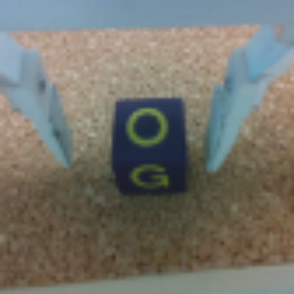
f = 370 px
breadth of the purple block (centimeters)	3
the purple block depth (centimeters)	17
